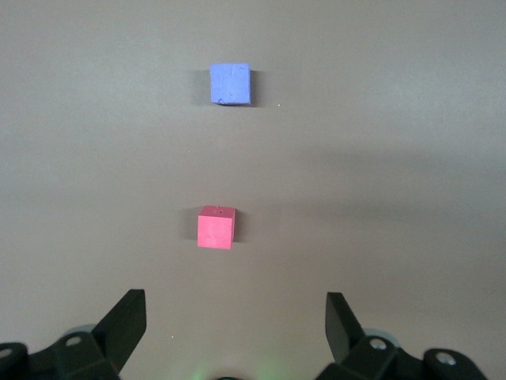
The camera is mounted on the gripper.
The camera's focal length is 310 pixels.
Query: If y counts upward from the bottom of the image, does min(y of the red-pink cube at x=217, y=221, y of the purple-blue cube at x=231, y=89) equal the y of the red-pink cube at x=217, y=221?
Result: yes
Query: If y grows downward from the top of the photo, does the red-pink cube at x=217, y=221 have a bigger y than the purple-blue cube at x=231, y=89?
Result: yes
